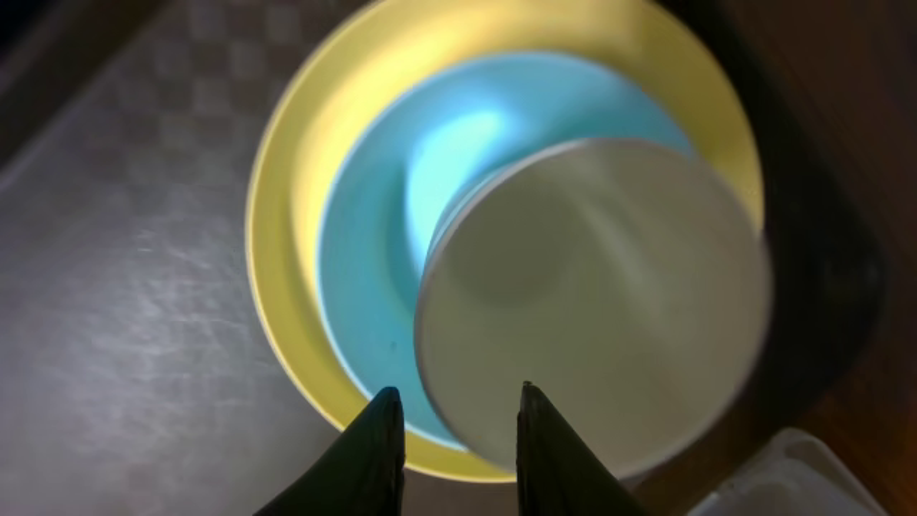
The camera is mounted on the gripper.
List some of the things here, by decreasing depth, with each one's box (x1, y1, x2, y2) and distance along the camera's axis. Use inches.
white plastic object: [688, 429, 887, 516]; 8.7 in
black tray: [662, 0, 884, 429]; 8.1 in
blue plate: [317, 52, 693, 449]; 6.9 in
yellow plate: [246, 0, 764, 482]; 6.3 in

